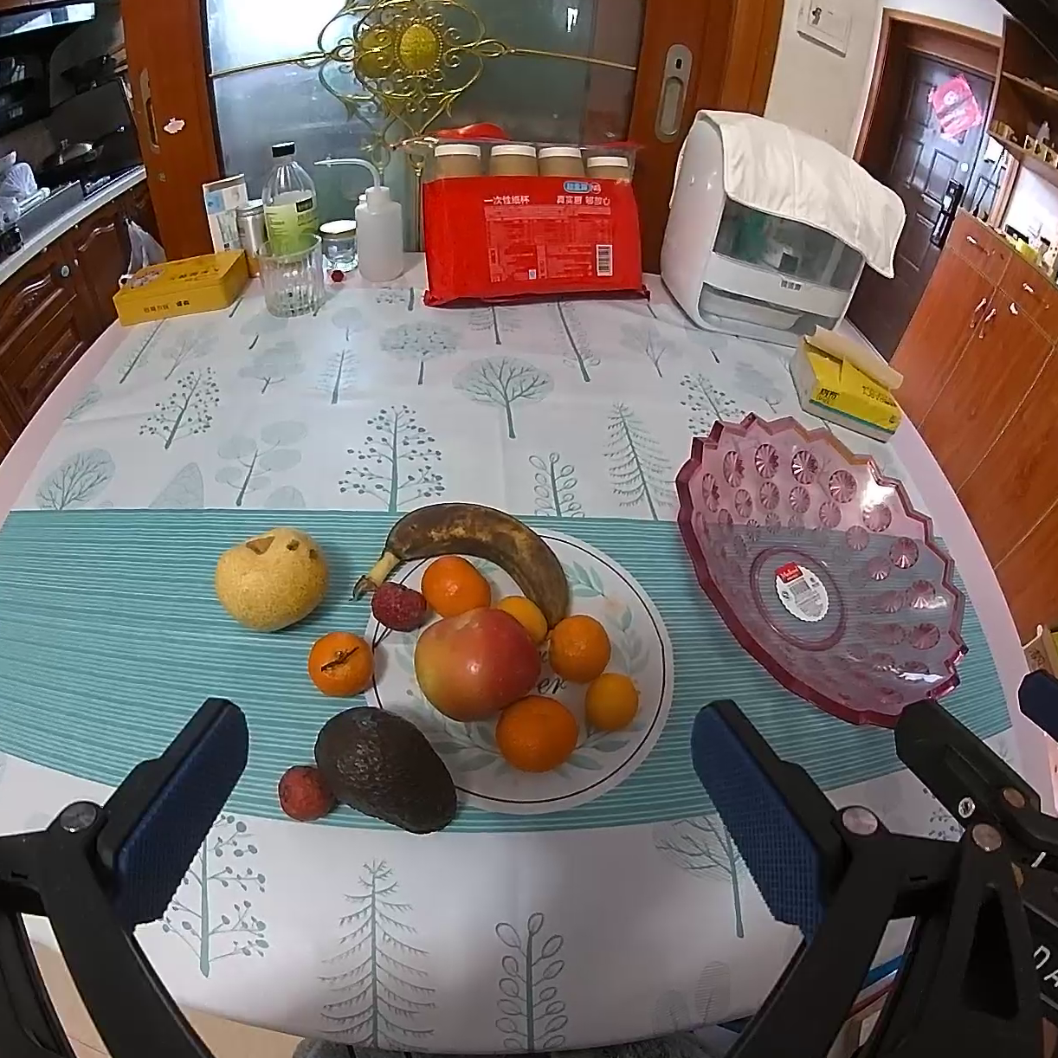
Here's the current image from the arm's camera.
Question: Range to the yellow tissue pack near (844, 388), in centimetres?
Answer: The distance between the lens and the yellow tissue pack near (844, 388) is 47.6cm.

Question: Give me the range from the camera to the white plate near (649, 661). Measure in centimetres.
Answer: Relative to the camera, the white plate near (649, 661) sits at a depth of 33.8cm.

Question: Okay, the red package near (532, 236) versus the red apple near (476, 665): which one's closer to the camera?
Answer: Of the red package near (532, 236) and the red apple near (476, 665), the shallower in depth is the red apple.

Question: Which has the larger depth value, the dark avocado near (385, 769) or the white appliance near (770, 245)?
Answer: When the dark avocado near (385, 769) and the white appliance near (770, 245) are compared by camera distance, the farther is the white appliance.

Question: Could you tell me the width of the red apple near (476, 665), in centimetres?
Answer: Width-wise, the red apple near (476, 665) comes in at 6.7cm.

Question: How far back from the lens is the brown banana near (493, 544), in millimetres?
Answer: The estimated depth of the brown banana near (493, 544) from the camera is 360mm.

